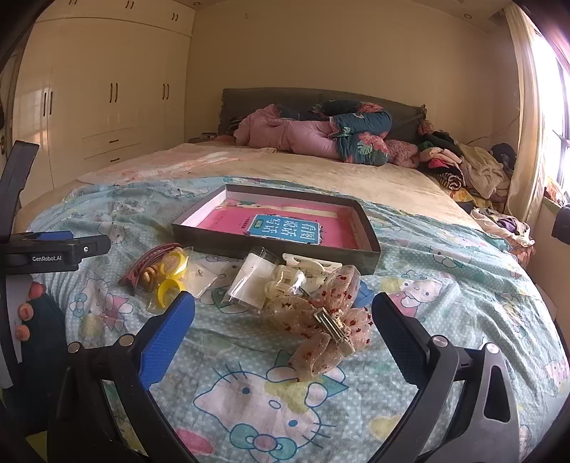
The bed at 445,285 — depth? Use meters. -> approx. 0.252 meters
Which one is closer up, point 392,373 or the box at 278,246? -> point 392,373
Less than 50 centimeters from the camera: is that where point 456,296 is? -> yes
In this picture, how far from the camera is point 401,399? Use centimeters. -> approx. 12.8 centimeters
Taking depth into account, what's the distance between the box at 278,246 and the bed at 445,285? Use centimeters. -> approx. 25.6 centimeters
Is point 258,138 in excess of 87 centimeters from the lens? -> yes
